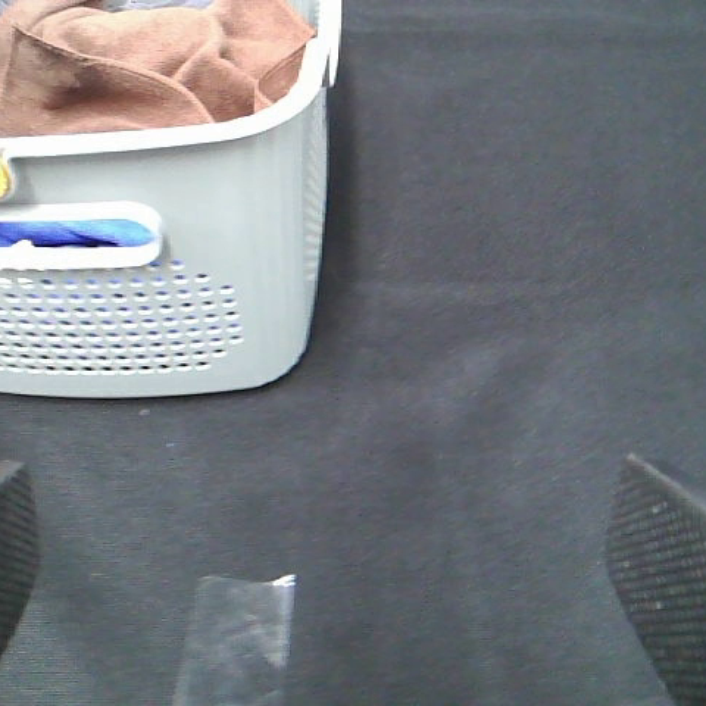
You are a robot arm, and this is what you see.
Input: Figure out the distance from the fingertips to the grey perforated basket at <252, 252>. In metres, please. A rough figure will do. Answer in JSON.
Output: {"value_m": 0.23}
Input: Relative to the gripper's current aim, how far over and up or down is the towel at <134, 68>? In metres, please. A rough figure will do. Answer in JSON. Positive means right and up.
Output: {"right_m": -0.11, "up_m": 0.06}
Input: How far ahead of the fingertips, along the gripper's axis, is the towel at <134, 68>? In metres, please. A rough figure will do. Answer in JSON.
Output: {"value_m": 0.36}
